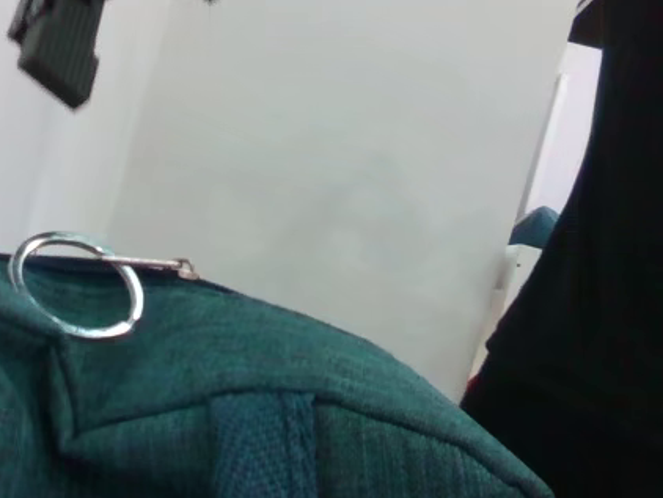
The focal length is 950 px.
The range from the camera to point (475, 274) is 154 cm.
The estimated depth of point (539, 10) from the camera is 154 cm.
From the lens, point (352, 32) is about 150 cm away.
